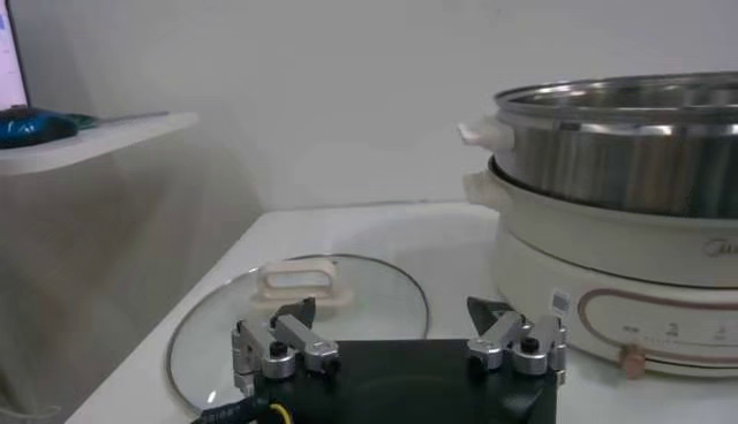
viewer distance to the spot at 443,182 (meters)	0.727
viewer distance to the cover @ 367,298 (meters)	0.454
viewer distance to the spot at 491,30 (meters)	0.625
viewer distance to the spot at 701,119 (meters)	0.231
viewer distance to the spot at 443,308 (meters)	0.433
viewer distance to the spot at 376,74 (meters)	0.664
